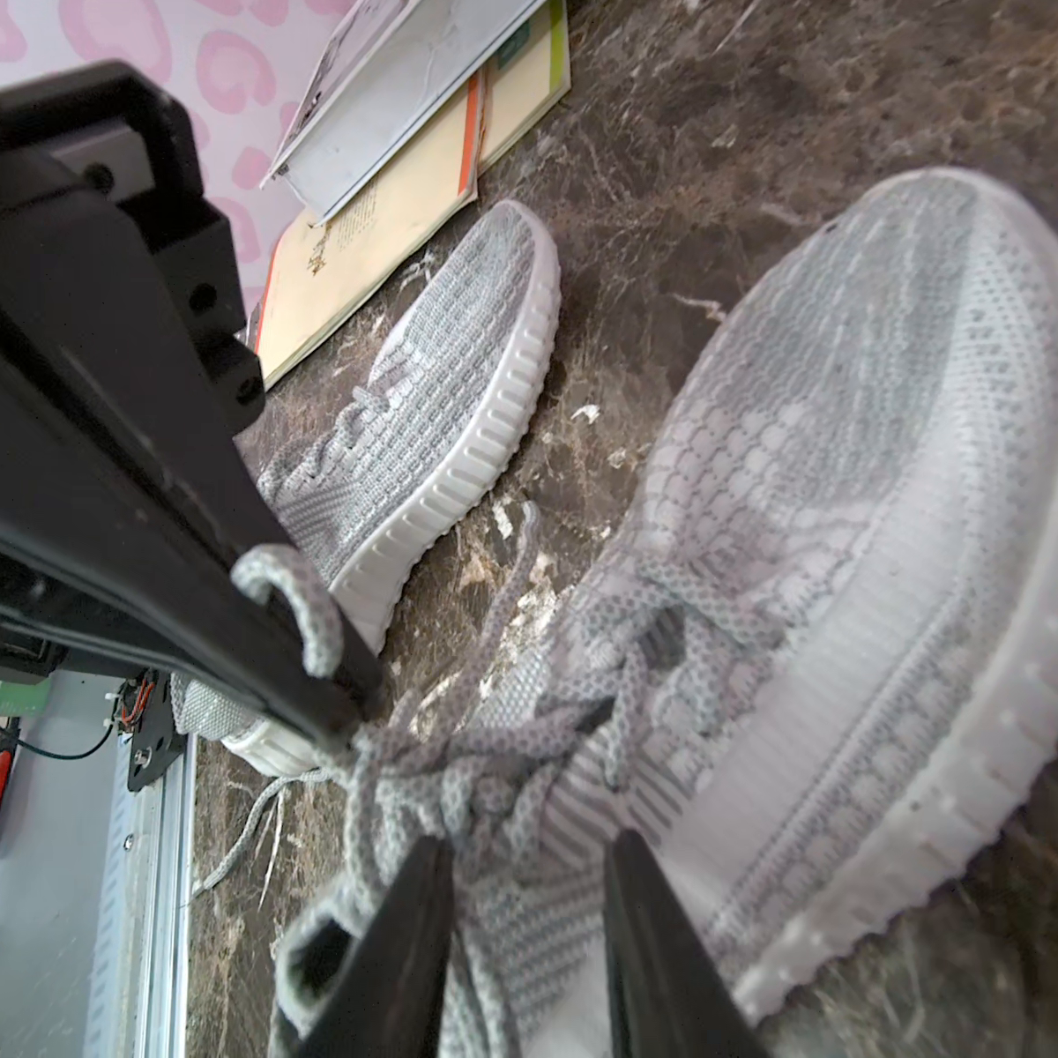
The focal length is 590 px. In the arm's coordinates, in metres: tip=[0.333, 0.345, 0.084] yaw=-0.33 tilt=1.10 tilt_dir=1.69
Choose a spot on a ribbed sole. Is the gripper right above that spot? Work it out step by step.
Ribbed sole: pixel (973, 784)
Spot straight below the gripper: (560, 868)
Offset right in the picture ≈ 0.058 m
Offset up in the picture ≈ 0.012 m
Picture right, in the arm's axes = (cos(yaw), sin(yaw)) = (cos(-0.33), sin(-0.33)) = (0.946, -0.324)
Picture up, in the arm's axes = (-sin(yaw), cos(yaw)) = (0.324, 0.946)
Move = offset right × picture right + offset up × picture up = 0.058 × (0.946, -0.324) + 0.012 × (0.324, 0.946) = (0.059, -0.007) m
Goal = tip + move = (0.333, 0.345) + (0.059, -0.007) = (0.392, 0.338) m
Length of the move = √(0.059² + (-0.007)²) = 0.059 m
Lined up (within 0.02 m)? 0.059 ≥ 0.02, so no
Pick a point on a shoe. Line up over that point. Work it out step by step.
Shoe: pixel (427, 435)
Spot straight below the gripper: (560, 868)
Offset right in the picture ≈ -0.079 m
Offset up in the picture ≈ 0.135 m
Picture right, in the arm's axes = (cos(yaw), sin(yaw)) = (cos(-0.33), sin(-0.33)) = (0.946, -0.324)
Picture up, in the arm's axes = (-sin(yaw), cos(yaw)) = (0.324, 0.946)
Move = offset right × picture right + offset up × picture up = -0.079 × (0.946, -0.324) + 0.135 × (0.324, 0.946) = (-0.031, 0.153) m
Goal = tip + move = (0.333, 0.345) + (-0.031, 0.153) = (0.302, 0.498) m
Length of the move = √((-0.031)² + 0.153²) = 0.156 m
Lined up to begin with (within 0.02 m)? 0.156 ≥ 0.02, so no
